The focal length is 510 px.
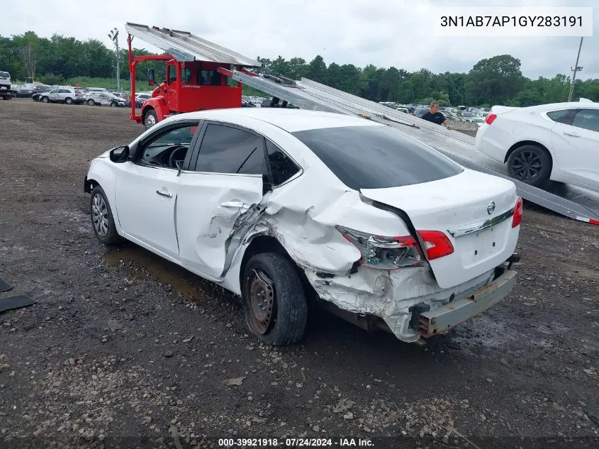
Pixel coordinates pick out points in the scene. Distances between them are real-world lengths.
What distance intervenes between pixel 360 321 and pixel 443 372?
2.60 ft

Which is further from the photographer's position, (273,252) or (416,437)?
(273,252)

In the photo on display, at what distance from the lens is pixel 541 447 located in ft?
9.27

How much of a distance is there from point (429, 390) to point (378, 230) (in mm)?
1180

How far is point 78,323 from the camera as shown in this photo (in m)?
4.03

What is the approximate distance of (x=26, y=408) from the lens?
298 cm

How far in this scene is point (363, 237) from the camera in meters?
2.98

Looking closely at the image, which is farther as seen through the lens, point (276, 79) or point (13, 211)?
point (276, 79)

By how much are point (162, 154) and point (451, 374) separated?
10.8 ft

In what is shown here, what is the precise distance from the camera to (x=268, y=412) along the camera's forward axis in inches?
120

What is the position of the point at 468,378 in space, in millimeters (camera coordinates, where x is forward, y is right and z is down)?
(3469, 1152, 1050)

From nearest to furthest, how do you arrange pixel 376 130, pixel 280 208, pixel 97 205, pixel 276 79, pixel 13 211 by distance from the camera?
pixel 280 208
pixel 376 130
pixel 97 205
pixel 13 211
pixel 276 79

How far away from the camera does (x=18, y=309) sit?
13.8ft

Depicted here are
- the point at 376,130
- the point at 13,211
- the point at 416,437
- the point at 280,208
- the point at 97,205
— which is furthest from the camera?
the point at 13,211

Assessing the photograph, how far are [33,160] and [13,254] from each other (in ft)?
22.5

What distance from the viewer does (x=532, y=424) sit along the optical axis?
3012 millimetres

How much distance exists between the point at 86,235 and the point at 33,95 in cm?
4672

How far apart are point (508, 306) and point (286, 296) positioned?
2330 millimetres

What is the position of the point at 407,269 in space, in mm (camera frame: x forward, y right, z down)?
(2959, 628, 260)

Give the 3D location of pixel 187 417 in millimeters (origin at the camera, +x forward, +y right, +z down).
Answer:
(2980, -657, 1131)

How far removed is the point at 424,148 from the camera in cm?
430

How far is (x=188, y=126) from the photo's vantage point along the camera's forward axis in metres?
4.59

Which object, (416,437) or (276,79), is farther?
(276,79)
